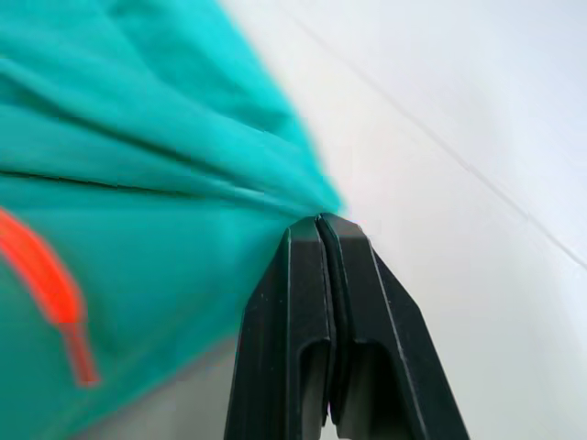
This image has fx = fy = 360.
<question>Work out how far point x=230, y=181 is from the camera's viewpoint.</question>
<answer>3.9 in or so.</answer>
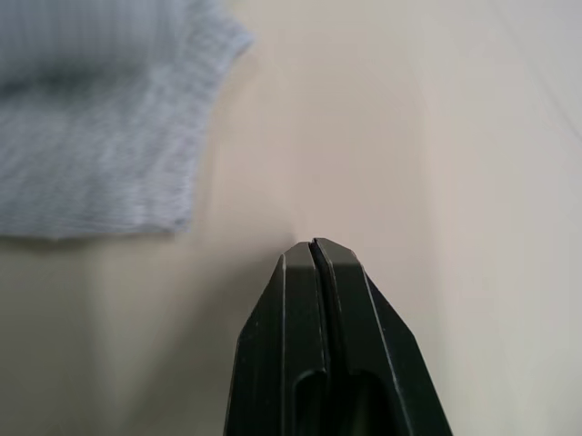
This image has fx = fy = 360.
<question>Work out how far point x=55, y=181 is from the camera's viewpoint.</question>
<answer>3.1 in or so.</answer>
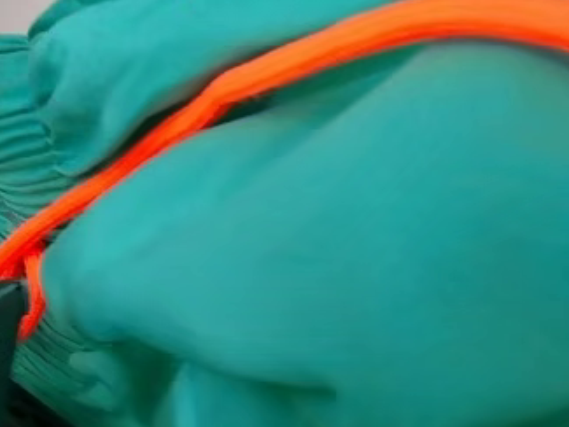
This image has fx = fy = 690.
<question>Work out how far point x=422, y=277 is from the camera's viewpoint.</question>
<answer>2.7 in or so.</answer>
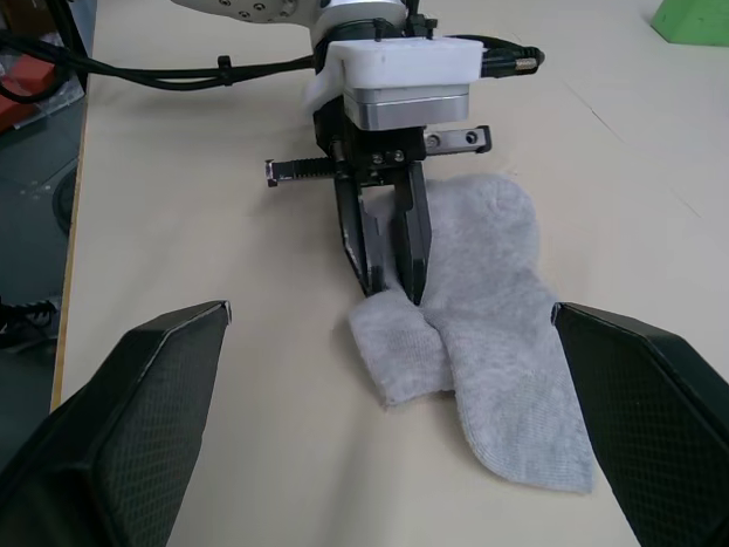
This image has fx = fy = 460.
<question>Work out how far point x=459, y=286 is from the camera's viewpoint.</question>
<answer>9.0 in or so.</answer>
